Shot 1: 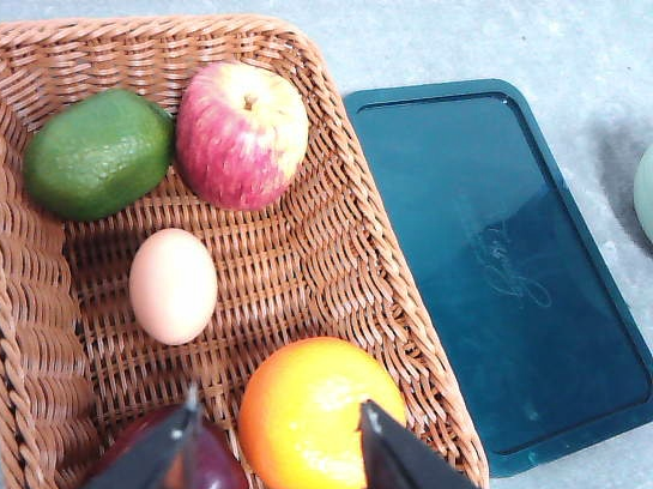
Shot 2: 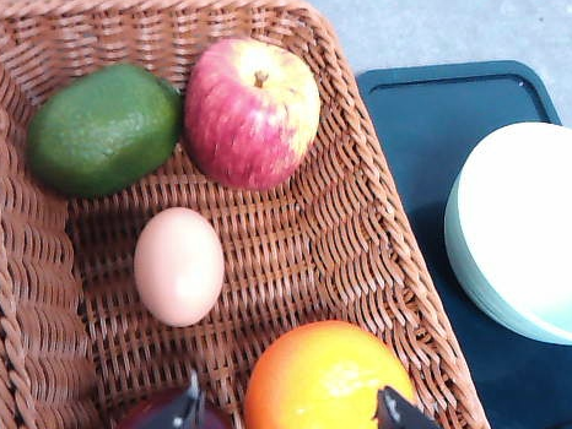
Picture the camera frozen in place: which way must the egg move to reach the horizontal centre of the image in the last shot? right
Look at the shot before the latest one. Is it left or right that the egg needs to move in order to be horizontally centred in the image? right
